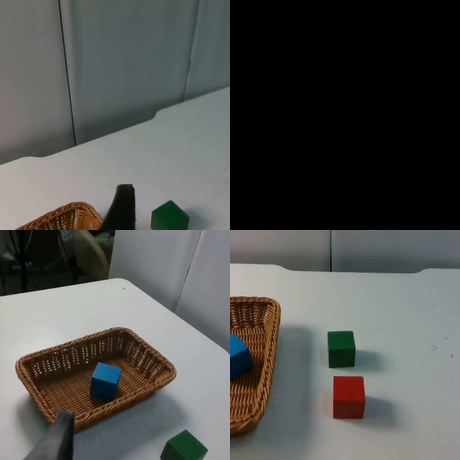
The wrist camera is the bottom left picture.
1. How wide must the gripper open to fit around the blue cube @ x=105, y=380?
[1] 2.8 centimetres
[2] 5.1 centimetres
[2]
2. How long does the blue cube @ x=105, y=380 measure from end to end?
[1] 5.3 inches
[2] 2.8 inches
[2]
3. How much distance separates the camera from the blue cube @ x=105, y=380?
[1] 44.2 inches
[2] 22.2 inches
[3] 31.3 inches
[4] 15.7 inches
[2]
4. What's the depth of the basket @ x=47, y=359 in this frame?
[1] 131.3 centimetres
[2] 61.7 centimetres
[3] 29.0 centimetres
[2]
